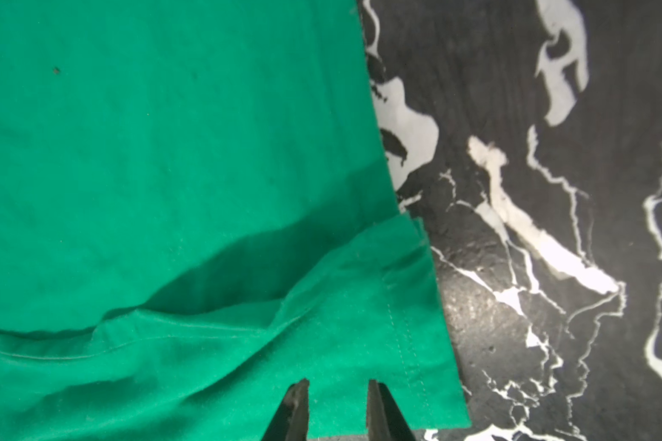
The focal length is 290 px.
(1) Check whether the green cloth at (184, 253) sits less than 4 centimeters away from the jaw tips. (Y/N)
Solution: N
